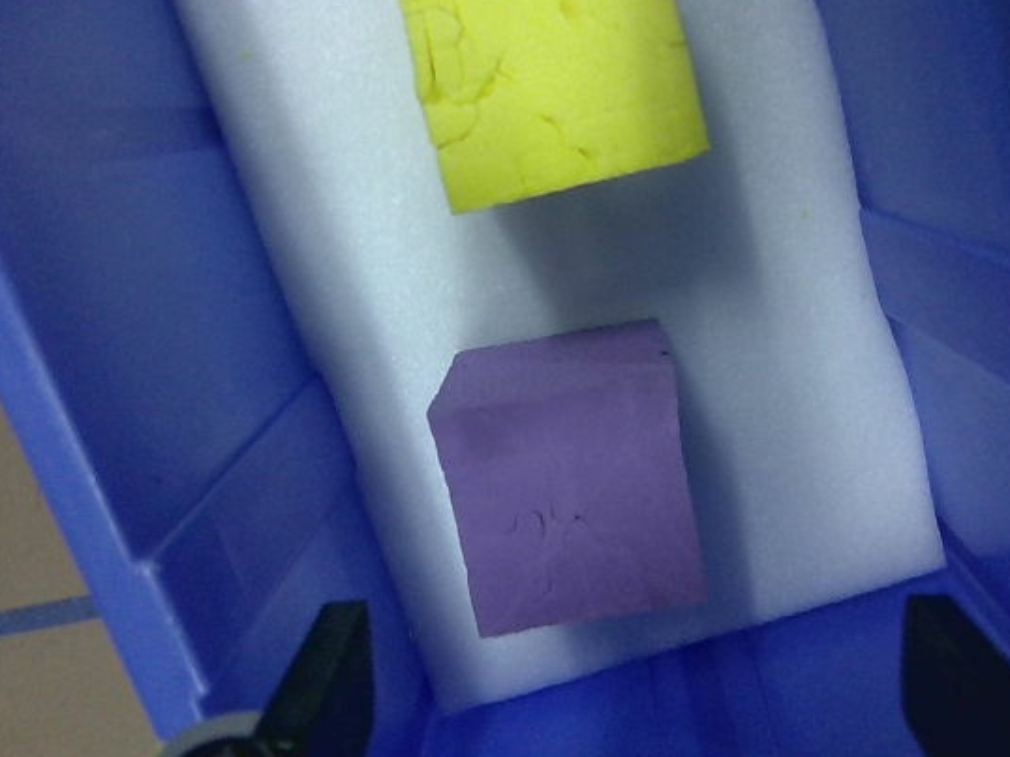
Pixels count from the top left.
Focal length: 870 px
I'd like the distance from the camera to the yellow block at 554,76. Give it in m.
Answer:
0.198
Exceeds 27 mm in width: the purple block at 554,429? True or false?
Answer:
True.
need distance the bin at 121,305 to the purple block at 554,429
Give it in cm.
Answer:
10.0
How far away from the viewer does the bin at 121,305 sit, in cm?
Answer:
18.5
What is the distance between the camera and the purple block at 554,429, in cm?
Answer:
21.0
